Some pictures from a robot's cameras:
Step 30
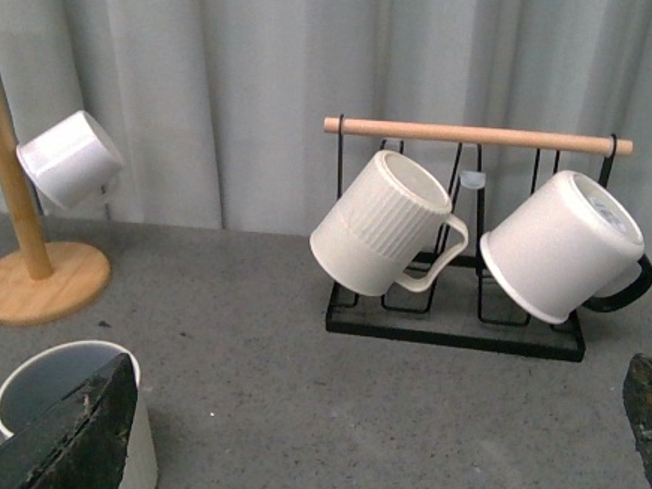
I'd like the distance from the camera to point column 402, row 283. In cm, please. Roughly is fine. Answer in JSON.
{"estimate_cm": 51}
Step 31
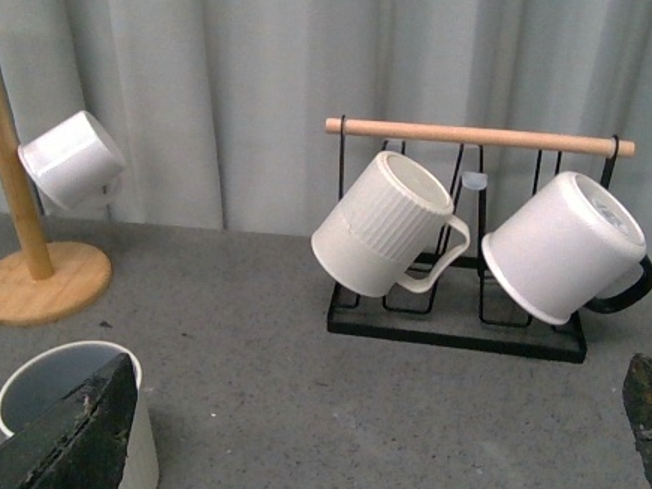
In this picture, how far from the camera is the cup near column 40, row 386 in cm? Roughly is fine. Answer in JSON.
{"estimate_cm": 37}
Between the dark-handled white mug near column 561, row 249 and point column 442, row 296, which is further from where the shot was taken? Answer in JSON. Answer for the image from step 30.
{"estimate": "point column 442, row 296"}
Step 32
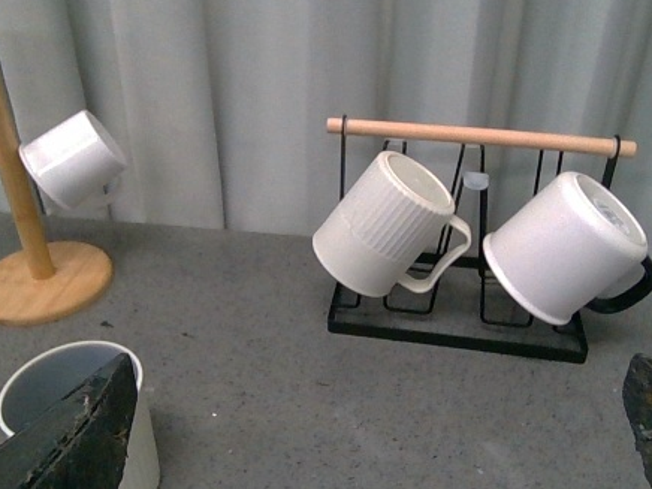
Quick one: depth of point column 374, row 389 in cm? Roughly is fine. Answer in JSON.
{"estimate_cm": 48}
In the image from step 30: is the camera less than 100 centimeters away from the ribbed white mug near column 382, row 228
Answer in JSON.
{"estimate": true}
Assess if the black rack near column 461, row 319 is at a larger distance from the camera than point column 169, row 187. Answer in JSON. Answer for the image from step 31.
{"estimate": false}
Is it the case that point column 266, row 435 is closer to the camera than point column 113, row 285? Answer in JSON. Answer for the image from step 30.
{"estimate": true}
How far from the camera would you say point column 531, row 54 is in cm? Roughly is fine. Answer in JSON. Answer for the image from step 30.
{"estimate_cm": 59}
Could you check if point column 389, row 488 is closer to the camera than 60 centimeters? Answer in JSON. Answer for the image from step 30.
{"estimate": true}
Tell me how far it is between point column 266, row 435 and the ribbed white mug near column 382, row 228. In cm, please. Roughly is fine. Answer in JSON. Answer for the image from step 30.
{"estimate_cm": 18}
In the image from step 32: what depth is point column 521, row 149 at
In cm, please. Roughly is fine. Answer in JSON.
{"estimate_cm": 54}
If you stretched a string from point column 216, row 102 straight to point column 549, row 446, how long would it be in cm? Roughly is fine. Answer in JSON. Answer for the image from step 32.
{"estimate_cm": 45}
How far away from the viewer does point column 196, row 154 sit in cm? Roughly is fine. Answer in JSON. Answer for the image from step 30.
{"estimate_cm": 65}
